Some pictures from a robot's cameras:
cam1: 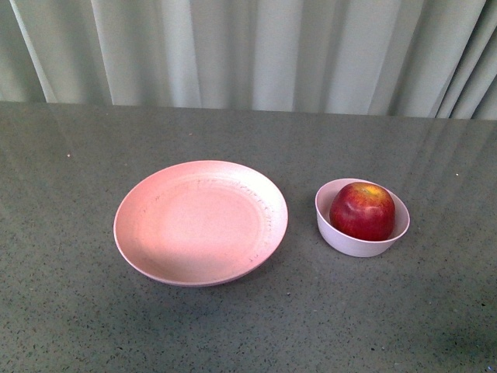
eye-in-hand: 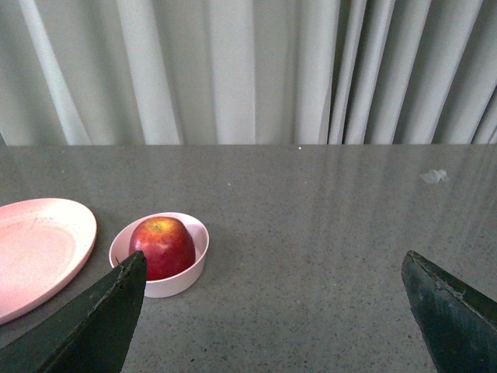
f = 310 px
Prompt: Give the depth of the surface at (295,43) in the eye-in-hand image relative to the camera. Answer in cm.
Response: It's 61.6 cm away.

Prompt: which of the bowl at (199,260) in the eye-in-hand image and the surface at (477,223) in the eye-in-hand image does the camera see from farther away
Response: The surface at (477,223) in the eye-in-hand image, I'd say.

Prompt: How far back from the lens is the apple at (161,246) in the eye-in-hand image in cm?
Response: Looks like 34.6 cm.

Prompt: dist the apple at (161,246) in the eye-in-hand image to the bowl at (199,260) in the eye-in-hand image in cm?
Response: Roughly 4.9 cm.

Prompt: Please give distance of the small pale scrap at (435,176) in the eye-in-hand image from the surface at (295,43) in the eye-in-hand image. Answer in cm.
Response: They're about 38.2 cm apart.

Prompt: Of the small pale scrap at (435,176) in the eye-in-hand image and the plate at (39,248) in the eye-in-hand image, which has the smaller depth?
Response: The closer one is the plate.

